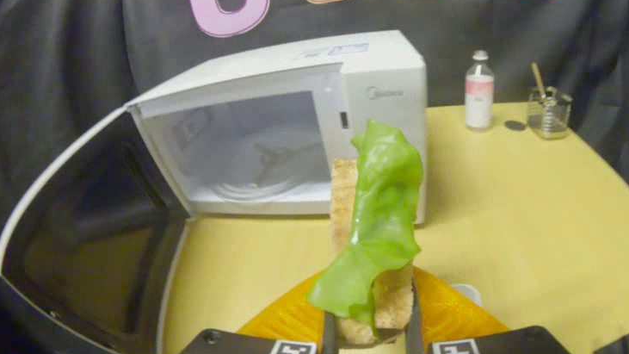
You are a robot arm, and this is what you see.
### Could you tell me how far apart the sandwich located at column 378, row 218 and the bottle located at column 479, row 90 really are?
514 millimetres

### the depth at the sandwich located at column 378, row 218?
108 millimetres

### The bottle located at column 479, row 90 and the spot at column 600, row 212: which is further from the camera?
The bottle located at column 479, row 90

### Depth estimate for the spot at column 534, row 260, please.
262 millimetres

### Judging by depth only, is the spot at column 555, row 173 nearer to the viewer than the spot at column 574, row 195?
No

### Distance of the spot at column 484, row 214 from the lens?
352 millimetres

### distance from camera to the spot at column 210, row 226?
472 millimetres

